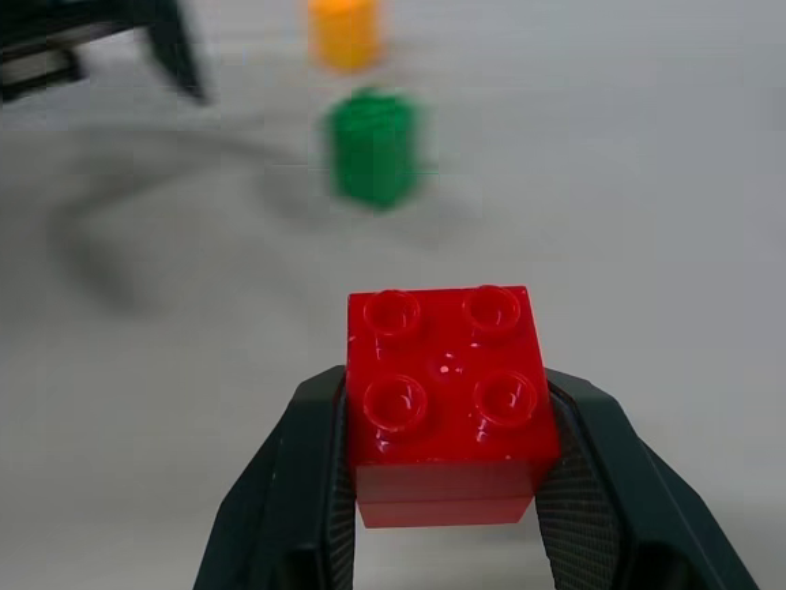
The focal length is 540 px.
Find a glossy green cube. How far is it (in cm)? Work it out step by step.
Position in the image: (372, 126)
Edge pixels: (371, 89), (374, 206)
Apparent size = sqrt((374 - 371)^2 + (206 - 89)^2) = 117 px
Actual size ≈ 4.9 cm
Depth = focal length * actual size / apparent size = 540 * 4.9 / 117 = 22.6 cm
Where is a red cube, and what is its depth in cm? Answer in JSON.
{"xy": [454, 439], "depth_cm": 7.7}
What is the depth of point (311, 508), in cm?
6.2
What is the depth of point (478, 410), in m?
0.076
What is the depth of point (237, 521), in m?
0.063
